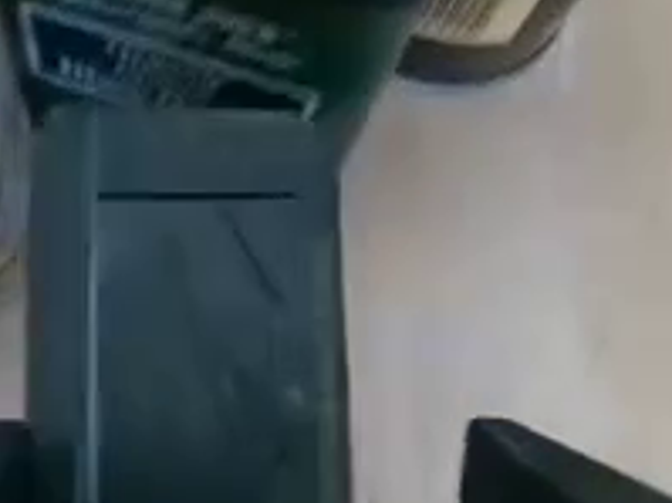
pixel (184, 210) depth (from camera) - 98 mm.
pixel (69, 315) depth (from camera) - 95 mm.
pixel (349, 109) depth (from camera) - 147 mm.
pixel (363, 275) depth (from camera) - 193 mm.
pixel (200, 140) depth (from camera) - 100 mm.
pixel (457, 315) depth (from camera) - 194 mm.
